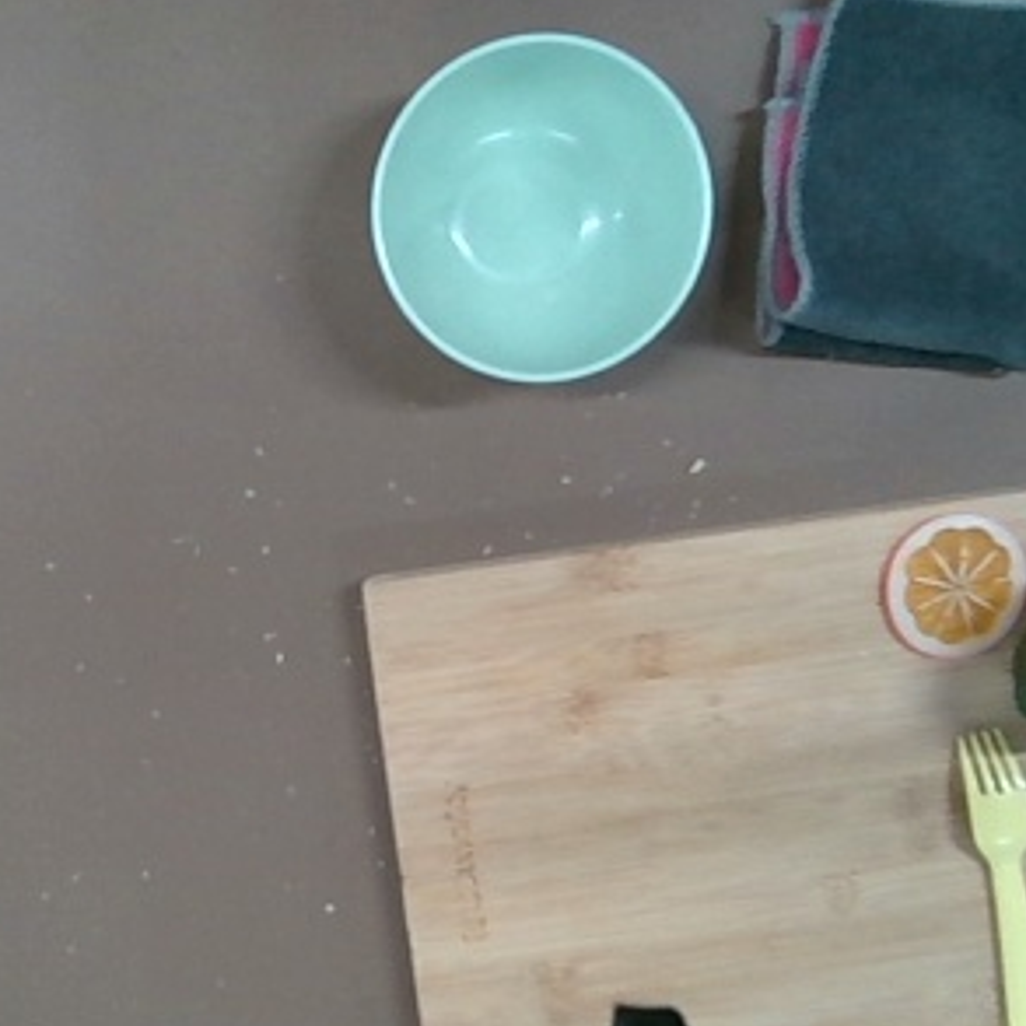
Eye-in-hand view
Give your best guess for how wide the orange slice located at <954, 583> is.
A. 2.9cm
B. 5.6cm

B. 5.6cm

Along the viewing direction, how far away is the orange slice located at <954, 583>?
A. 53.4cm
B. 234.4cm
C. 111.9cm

A. 53.4cm

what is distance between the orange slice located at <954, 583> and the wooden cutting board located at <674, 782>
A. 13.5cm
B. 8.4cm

A. 13.5cm

